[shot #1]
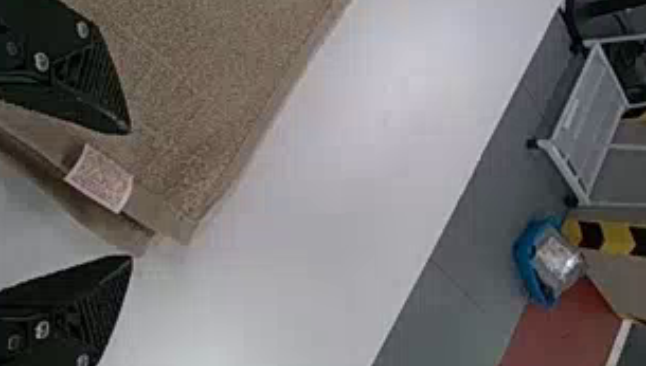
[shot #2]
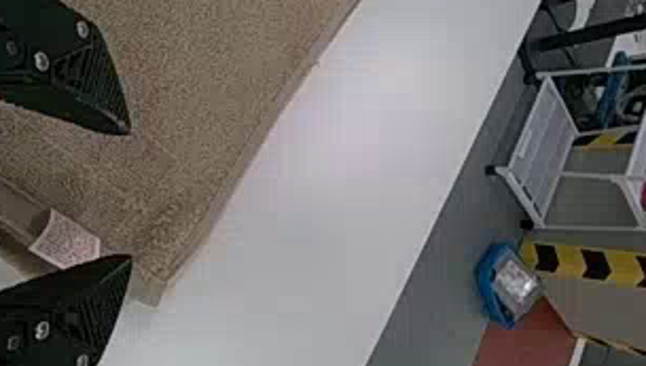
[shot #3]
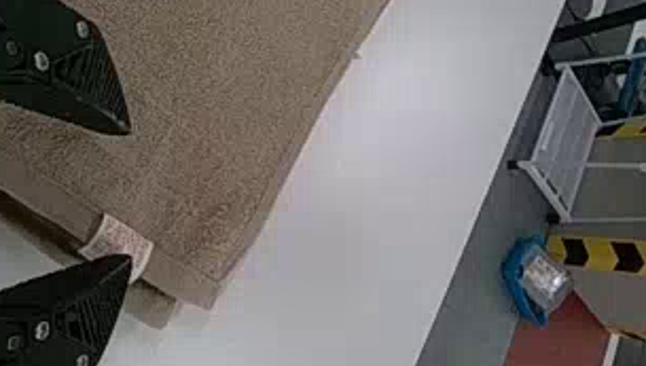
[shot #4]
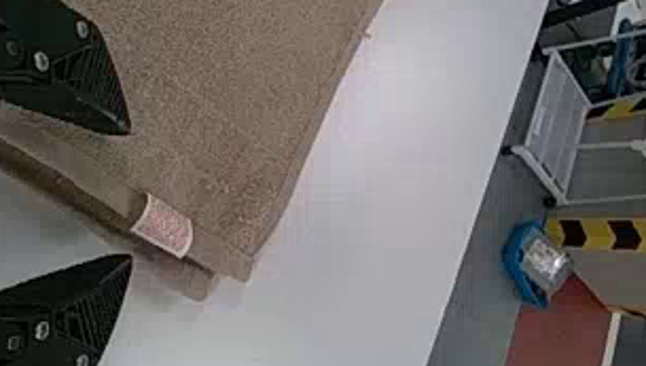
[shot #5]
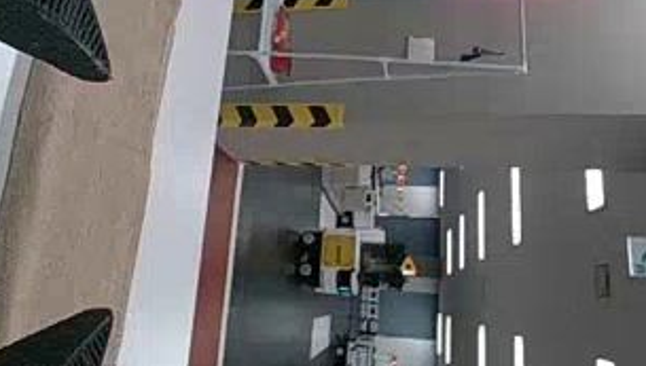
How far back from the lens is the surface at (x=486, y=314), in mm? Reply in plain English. The camera is 7898mm from the surface at (x=486, y=314).
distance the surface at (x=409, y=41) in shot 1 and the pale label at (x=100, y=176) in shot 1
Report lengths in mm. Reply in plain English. ~228mm
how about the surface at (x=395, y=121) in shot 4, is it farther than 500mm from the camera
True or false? False
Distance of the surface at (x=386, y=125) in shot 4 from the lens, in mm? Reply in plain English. Looks like 321mm.
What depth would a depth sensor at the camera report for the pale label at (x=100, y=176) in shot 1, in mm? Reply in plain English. Maybe 194mm.
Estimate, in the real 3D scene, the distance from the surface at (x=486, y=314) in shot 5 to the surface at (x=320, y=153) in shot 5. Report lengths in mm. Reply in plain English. Straight line: 6300mm.
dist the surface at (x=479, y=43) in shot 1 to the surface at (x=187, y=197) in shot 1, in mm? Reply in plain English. 264mm or so.
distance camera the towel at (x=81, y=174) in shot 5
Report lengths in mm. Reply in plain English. 351mm, roughly.
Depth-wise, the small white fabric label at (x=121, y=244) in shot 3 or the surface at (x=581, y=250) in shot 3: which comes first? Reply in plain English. Closer: the small white fabric label at (x=121, y=244) in shot 3
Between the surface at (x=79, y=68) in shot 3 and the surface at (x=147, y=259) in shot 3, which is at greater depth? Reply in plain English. It would be the surface at (x=147, y=259) in shot 3.
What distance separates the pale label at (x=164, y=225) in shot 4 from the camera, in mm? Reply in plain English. Looks like 193mm.
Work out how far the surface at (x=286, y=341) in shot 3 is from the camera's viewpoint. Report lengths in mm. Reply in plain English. It's 263mm away.
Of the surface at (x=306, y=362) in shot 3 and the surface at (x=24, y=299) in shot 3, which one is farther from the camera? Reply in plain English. That's the surface at (x=306, y=362) in shot 3.
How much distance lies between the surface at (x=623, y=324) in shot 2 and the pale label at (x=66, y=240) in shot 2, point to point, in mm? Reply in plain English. About 2429mm, straight-line.
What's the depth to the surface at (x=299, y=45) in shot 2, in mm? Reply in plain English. Somewhere near 287mm.
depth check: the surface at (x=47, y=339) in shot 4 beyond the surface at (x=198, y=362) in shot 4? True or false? False
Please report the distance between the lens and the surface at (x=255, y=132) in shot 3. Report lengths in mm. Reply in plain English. Maybe 252mm.
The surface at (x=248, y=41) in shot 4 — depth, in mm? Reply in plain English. Its depth is about 253mm.
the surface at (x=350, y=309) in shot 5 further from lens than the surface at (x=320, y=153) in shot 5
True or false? True
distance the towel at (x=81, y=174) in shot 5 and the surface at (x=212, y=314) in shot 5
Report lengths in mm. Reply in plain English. 2591mm
